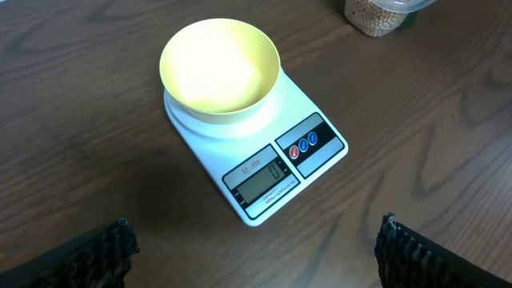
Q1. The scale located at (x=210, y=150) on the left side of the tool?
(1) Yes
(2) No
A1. 1

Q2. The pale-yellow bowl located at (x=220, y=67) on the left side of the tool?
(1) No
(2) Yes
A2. 2

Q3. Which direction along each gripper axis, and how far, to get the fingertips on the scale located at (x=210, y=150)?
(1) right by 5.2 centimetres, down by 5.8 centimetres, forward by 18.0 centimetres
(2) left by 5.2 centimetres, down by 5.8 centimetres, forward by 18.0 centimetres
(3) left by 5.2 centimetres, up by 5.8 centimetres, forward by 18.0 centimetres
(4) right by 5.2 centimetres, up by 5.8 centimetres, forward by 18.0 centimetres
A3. 2

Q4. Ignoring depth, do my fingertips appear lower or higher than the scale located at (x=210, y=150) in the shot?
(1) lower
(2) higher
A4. 1

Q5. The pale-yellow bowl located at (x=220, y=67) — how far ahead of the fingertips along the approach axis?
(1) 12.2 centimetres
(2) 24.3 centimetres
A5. 2

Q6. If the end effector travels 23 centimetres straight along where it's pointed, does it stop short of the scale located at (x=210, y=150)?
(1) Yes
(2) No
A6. 2

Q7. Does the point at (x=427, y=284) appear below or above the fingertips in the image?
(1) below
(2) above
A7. 1

